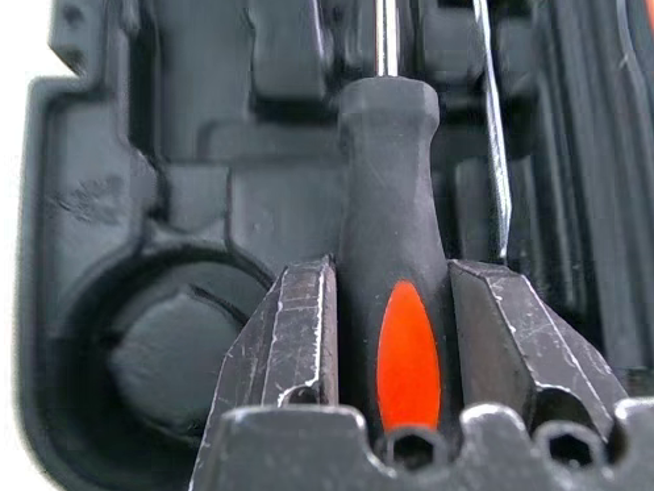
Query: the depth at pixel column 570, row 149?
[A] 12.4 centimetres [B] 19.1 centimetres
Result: A
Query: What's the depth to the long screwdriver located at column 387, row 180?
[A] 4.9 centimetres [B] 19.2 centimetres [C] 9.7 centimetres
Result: C
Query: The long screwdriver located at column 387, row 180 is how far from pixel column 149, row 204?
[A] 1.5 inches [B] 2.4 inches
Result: B
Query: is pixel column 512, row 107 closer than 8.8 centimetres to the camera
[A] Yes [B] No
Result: B
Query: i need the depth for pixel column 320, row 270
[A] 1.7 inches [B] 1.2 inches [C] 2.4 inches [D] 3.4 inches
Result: D
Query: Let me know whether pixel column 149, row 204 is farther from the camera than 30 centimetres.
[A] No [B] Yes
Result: A
